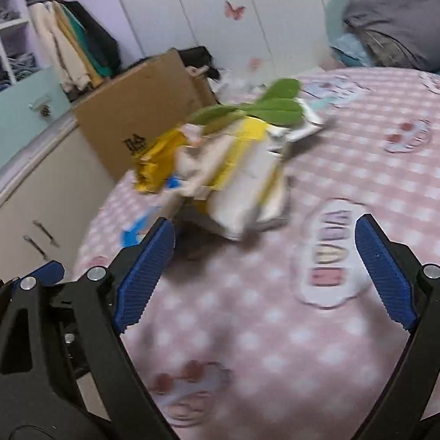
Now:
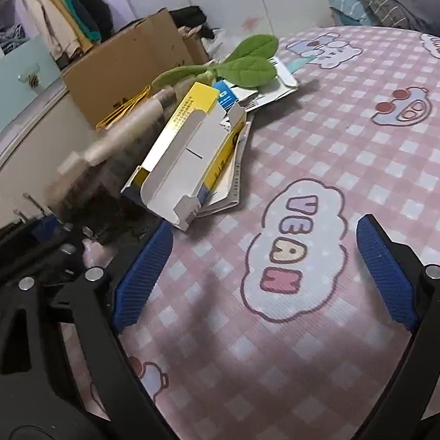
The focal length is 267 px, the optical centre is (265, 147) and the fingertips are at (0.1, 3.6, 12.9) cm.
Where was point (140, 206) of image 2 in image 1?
[195, 227]
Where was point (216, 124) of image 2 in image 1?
[267, 153]
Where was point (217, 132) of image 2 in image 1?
[269, 163]
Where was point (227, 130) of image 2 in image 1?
[274, 158]
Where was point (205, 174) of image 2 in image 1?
[260, 196]
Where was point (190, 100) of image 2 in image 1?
[245, 132]
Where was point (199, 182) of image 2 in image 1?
[255, 202]
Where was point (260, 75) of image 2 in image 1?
[289, 114]
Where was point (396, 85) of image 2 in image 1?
[402, 118]
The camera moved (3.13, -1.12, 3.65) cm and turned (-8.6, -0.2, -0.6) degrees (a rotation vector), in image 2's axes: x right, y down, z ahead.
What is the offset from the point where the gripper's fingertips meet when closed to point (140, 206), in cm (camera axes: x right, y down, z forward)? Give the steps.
Match in image 1: (195, 227)
Lens distortion: too large to triangulate
Depth by eye ≈ 17.2 cm
Right of the camera ≈ -8.9 cm
Down from the camera ≈ 4.2 cm
From the fingertips = (right, down, depth) - fingertips = (-8.9, 4.2, 17.2) - (0.1, 3.6, 12.9) = (-9.0, 0.6, 4.3) cm
Would closing now pinch that exact spot? no
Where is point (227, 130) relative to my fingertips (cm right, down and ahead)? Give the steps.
Match in image 1: (274, 158)
Lens distortion: small
Without the rotation = (274, 158) rotated by (8.6, 0.2, 0.6) degrees = (275, 118)
Parallax in x = 275 - 227 = 48 px
Pixels from centre = 275 - 265 = 10 px
Depth = (focal length · move right - pixels from centre · move ahead) / parallax = (267 · 3.13 - 10 · 3.65) / 48 = (835.71 - 36.5) / 48 = 799.21 / 48 = 16.7 cm
Right of the camera = (x - centre x) · depth / focal length = (227 - 265) · 16.7 / 267 = -2.4 cm
Down from the camera = (y - centre y) · depth / focal length = (130 - 147) · 16.7 / 267 = -1.1 cm
From the fingertips = (right, down, depth) - fingertips = (-2.4, -1.1, 16.7) - (0.1, 3.6, 12.9) = (-2.5, -4.7, 3.8) cm
Would closing now pinch that exact spot? no
